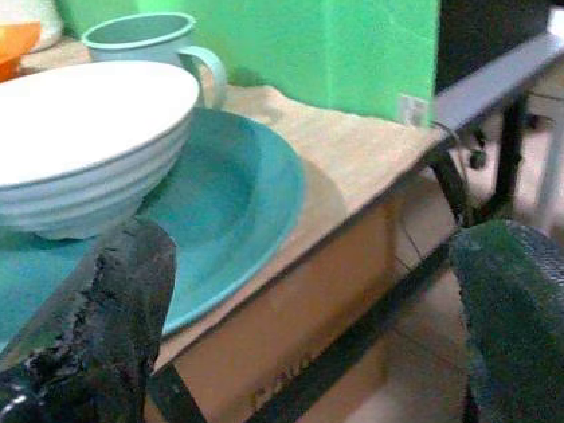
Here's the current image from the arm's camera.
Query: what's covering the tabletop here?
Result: The tabletop has a tan, paper- or cloth-like covering on it.
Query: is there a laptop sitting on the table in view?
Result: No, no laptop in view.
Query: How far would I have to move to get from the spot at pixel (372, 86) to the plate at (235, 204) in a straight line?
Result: approximately 14.0 cm
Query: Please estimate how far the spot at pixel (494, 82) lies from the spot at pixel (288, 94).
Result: approximately 17.0 cm
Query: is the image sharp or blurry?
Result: It's fairly blurry and grainy overall.
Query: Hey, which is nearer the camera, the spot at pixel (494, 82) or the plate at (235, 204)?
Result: the plate at (235, 204)
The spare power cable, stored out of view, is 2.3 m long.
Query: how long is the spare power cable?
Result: The spare power cable is 2.3 m long.
